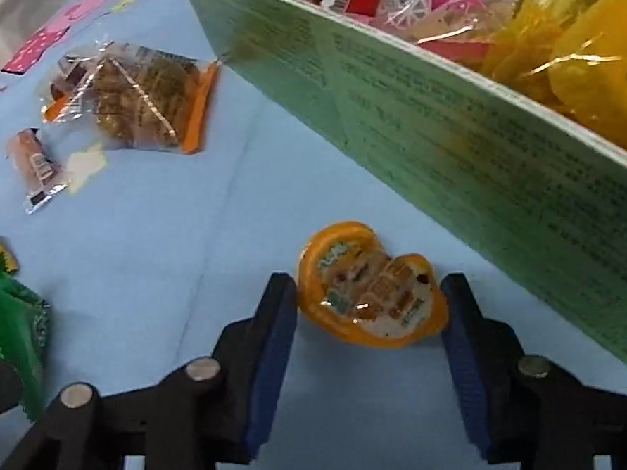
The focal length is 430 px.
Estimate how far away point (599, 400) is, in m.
0.070
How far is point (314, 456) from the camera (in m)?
0.109
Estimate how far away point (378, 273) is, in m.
0.117
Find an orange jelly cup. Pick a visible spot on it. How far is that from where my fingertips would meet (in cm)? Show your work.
Where the fingertips would meet: pixel (369, 299), depth ≈ 12.9 cm
Orange jelly cup: pixel (372, 297), depth ≈ 11.4 cm
Ahead = object depth - fingertip depth = 11.4 - 12.9 = -1.5 cm
Right of the fingertips ≈ 0.1 cm
Down from the fingertips ≈ -0.5 cm
Straight-line distance = √(ahead² + right² + down²) = √((-1.5)² + 0.1² + (-0.5)²) = 1.6 cm
